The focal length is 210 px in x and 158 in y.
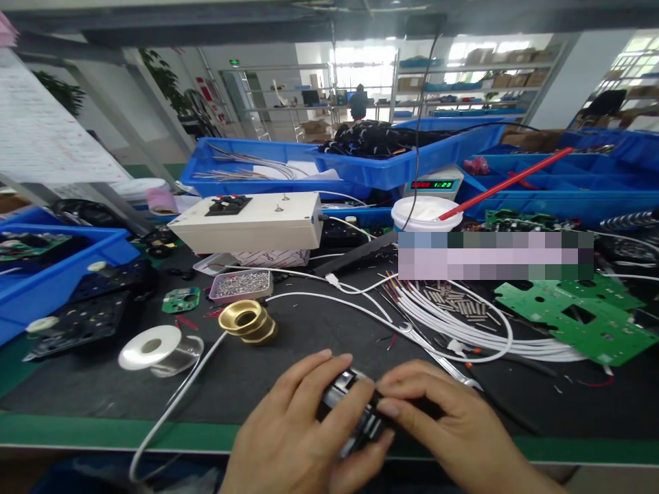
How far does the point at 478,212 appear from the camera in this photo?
1.450ft

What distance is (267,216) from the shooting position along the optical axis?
30.9 centimetres

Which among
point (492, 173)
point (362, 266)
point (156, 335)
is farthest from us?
point (492, 173)

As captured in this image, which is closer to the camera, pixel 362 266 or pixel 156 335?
pixel 156 335

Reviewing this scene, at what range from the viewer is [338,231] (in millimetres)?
461

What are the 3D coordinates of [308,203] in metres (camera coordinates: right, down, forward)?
(-0.030, -0.089, 0.335)

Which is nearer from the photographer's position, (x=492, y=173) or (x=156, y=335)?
(x=156, y=335)

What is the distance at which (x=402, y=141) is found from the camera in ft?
1.51

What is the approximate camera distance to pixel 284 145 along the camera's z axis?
652 millimetres

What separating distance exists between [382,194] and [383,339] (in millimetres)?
462

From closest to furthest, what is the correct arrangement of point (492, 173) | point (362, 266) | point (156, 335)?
point (156, 335), point (362, 266), point (492, 173)

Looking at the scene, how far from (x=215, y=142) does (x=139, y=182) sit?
0.24m

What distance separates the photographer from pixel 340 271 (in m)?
0.41

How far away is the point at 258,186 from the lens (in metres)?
0.49

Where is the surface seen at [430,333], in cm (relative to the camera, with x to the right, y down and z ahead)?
(14.0, 15.9, 28.2)

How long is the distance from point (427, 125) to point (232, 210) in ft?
2.28

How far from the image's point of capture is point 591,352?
224mm

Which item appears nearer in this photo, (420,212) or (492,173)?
(420,212)

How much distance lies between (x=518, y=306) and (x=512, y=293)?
2.6 centimetres

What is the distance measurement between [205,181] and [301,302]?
379 millimetres

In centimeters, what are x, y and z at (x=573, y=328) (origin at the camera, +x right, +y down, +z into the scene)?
(31.2, 13.8, 24.2)

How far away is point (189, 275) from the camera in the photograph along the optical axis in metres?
0.43

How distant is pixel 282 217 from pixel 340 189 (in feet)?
0.97
